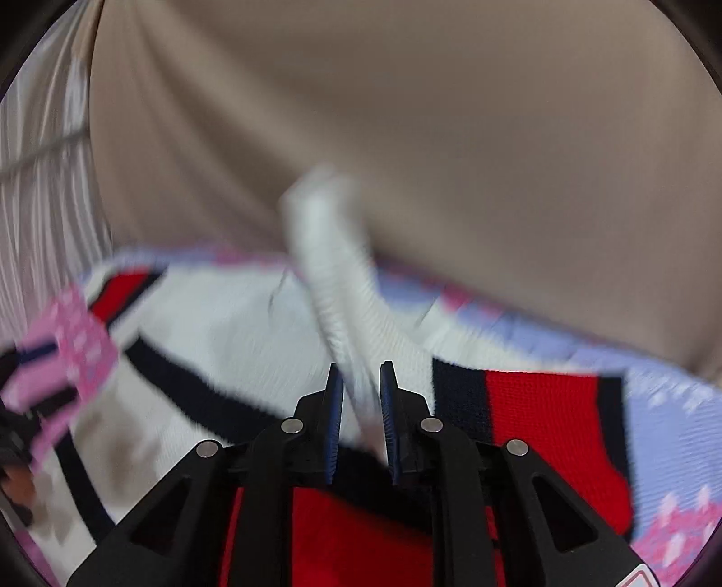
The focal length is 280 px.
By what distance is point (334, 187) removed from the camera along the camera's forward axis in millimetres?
245

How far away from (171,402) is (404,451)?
275 millimetres

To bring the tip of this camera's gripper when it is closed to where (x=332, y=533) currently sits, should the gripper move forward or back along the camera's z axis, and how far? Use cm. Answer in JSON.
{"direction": "forward", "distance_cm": 3.7}

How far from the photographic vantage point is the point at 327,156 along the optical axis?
0.737 ft

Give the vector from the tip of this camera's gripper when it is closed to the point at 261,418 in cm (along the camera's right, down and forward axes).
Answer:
(-9.4, 7.0, 9.8)

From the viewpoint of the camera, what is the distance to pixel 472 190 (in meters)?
0.202

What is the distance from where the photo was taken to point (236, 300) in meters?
0.336

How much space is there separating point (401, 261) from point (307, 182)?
0.124 meters

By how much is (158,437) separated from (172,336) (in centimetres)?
13.9

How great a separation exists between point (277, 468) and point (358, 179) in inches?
9.07

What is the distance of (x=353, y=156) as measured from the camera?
0.218 metres

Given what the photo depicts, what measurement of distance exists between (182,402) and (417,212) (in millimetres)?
299

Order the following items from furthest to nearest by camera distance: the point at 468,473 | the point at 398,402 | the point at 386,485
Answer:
the point at 386,485 > the point at 398,402 > the point at 468,473

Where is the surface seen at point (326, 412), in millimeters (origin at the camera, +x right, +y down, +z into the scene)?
(-12, 37, 89)

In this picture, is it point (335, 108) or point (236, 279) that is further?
point (236, 279)

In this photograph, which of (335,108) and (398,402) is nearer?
(398,402)

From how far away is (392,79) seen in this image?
0.514 ft

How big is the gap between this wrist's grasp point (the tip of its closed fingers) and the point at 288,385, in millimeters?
149

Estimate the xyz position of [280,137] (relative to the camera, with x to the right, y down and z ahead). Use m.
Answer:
(-0.078, -0.156, 0.223)

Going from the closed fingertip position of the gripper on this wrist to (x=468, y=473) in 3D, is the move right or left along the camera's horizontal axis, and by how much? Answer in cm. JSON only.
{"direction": "right", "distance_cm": 2.5}

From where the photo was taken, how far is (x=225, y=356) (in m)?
0.277

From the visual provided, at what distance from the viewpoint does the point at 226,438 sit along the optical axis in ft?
0.689

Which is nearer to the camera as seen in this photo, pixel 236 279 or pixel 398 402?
pixel 398 402

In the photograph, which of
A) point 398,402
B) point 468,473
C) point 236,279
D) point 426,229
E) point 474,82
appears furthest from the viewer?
point 236,279

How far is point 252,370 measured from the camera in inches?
10.44

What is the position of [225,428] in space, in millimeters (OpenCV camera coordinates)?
(-126, 117, 217)

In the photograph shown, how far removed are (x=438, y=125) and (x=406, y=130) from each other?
26mm
